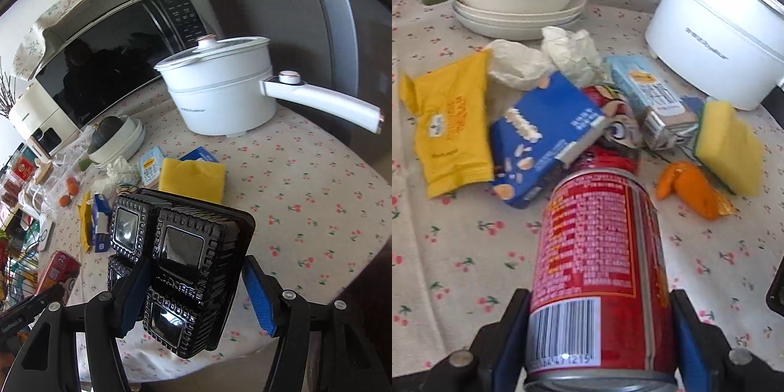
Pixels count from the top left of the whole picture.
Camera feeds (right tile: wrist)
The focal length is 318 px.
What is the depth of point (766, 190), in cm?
34.7
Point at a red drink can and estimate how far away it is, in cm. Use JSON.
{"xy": [599, 275], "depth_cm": 9.3}
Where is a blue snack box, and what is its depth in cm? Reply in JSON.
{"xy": [540, 136], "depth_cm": 20.6}
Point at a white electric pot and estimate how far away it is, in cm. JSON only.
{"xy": [731, 33], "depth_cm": 31.6}
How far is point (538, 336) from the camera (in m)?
0.088
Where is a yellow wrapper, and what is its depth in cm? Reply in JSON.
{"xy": [453, 121], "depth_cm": 21.8}
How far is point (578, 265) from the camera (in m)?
0.096
